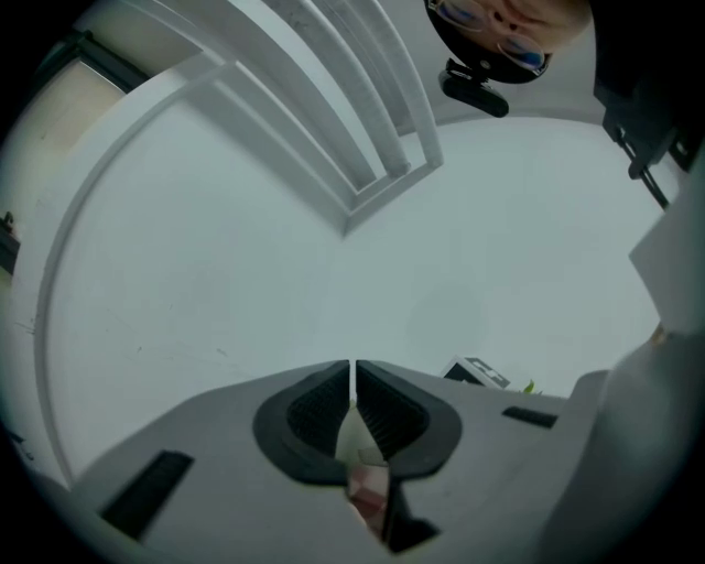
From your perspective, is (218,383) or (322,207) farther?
(322,207)

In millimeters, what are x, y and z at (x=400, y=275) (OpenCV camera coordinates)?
(174, -22, 596)

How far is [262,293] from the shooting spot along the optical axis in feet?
1.637

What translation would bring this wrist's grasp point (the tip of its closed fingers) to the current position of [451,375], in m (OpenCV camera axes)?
(0.091, 0.041, 0.031)

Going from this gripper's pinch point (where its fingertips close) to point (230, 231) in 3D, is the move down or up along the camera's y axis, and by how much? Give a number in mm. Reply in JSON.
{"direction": "up", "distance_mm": 194}

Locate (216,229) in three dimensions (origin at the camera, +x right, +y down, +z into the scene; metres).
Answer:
(-0.364, -0.140, 0.362)

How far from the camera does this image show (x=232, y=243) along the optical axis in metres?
0.406

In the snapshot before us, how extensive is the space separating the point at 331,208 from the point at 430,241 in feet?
1.518

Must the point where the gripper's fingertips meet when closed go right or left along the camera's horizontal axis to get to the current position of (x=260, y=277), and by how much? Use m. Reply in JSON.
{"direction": "left", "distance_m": 0.300}

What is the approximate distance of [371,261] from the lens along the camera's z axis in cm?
68.4

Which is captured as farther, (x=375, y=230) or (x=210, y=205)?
(x=375, y=230)

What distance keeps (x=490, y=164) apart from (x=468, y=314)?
26.37 inches

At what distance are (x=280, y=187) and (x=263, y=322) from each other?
464mm

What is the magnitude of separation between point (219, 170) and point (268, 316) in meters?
0.471

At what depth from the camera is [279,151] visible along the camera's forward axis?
47.6cm

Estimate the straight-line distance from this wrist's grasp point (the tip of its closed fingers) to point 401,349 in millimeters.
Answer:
456

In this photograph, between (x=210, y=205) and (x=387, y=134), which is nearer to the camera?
(x=210, y=205)

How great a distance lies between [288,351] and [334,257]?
0.462m

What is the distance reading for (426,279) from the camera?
0.541m

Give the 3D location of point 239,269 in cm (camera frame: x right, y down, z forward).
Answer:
(-32.9, -3.7, 43.0)

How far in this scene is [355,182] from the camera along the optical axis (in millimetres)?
870

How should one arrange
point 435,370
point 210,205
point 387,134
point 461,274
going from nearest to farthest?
point 210,205 → point 435,370 → point 461,274 → point 387,134

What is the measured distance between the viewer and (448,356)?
1.404 ft

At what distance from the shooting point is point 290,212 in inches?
21.99

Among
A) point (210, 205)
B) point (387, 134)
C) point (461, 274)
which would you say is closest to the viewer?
point (210, 205)

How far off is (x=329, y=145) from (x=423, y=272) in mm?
737

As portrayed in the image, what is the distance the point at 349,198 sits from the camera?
85.1 centimetres
